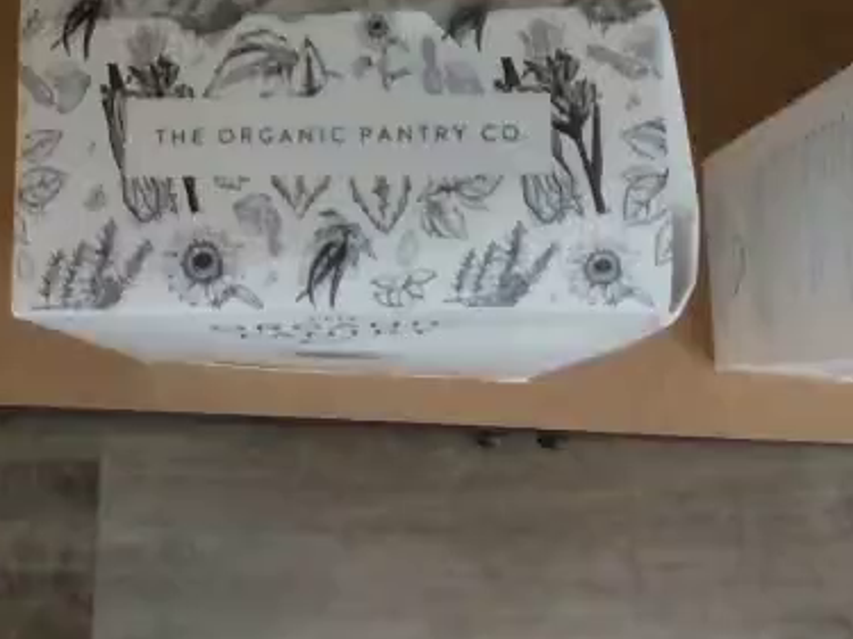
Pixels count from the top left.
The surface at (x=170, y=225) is 18.5 centimetres above the work surface.
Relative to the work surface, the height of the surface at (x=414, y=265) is 18.5 centimetres.
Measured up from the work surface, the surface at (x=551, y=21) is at 19.3 centimetres.
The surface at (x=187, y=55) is 18.8 centimetres above the work surface.
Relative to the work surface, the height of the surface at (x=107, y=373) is 0.0 centimetres.
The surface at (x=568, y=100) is 19.2 centimetres above the work surface.
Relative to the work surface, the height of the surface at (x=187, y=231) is 18.5 centimetres.
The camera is 43.0 centimetres above the work surface.
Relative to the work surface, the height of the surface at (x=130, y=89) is 18.6 centimetres.
